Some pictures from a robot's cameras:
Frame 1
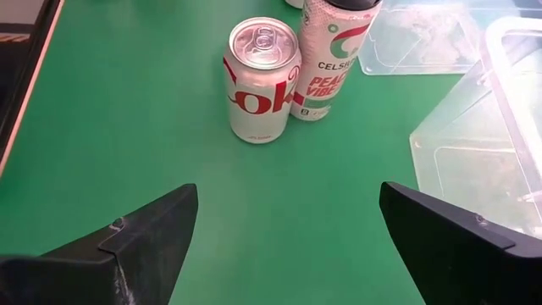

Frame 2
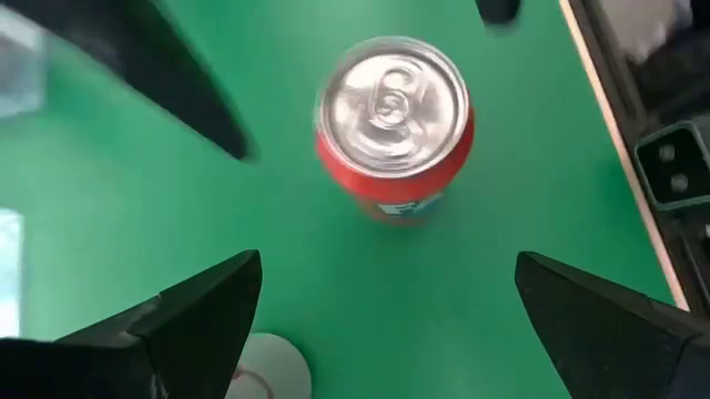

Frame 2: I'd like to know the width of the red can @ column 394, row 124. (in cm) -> approx. 6 cm
